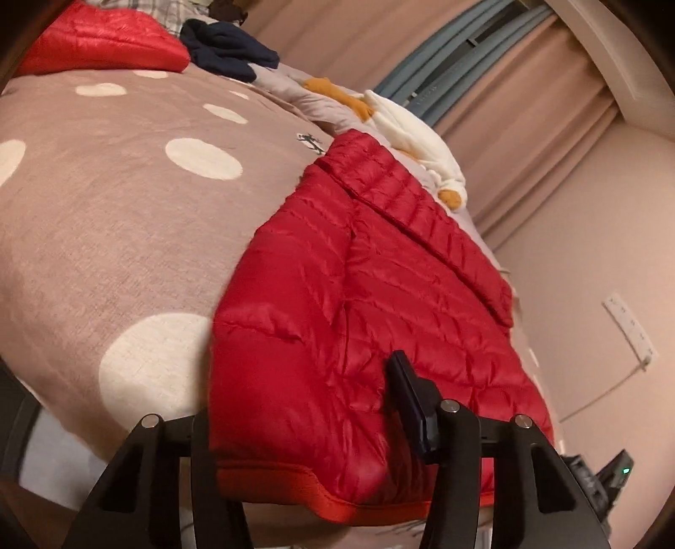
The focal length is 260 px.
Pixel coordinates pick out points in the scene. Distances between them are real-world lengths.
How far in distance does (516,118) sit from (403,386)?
175.5 cm

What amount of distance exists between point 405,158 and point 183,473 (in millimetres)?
739

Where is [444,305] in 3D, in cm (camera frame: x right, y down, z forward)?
(8.6, 1.3, 19.8)

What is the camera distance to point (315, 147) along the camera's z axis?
428mm

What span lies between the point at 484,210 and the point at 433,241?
58.15 inches

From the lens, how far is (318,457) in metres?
0.064

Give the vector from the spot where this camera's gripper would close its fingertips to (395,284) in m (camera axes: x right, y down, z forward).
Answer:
(0.041, -0.039, 0.047)

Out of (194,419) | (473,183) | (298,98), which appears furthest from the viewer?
(473,183)

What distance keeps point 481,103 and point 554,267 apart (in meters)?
1.016

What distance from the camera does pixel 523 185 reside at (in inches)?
49.35

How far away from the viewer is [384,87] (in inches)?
42.88

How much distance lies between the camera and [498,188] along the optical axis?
4.270ft

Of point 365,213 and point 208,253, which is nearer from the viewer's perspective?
point 208,253

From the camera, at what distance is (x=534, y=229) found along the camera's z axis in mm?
1303

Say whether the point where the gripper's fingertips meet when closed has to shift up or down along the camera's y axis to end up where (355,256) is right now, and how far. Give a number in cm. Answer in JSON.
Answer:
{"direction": "up", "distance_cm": 5.7}

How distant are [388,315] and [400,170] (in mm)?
255

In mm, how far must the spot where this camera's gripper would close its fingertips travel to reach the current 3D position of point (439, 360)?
62

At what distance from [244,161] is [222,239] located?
11.6 cm

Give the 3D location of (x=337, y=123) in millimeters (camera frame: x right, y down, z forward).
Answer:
(0, -419, 557)

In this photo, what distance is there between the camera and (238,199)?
16.0cm

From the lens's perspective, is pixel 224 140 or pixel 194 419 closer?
pixel 194 419

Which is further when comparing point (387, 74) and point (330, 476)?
point (387, 74)

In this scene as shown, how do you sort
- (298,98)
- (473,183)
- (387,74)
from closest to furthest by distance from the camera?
1. (298,98)
2. (387,74)
3. (473,183)

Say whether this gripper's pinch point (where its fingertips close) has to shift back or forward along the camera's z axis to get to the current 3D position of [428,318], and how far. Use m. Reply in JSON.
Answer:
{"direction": "forward", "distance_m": 0.035}

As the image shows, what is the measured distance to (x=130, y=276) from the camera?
0.080 m

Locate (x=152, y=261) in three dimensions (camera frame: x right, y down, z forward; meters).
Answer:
(-0.080, -0.013, 0.091)

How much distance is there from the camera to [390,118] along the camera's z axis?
709 mm
